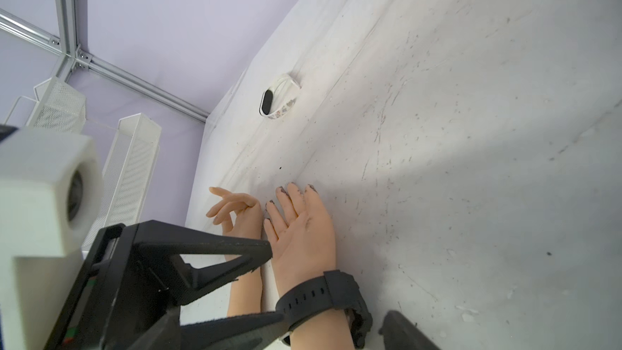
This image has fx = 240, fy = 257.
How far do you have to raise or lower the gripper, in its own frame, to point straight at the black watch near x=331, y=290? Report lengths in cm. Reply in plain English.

It's 6.2 centimetres down in the gripper's frame.

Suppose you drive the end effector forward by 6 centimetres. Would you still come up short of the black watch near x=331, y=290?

yes

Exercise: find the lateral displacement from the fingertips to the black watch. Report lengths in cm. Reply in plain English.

4.0 centimetres to the right, approximately.

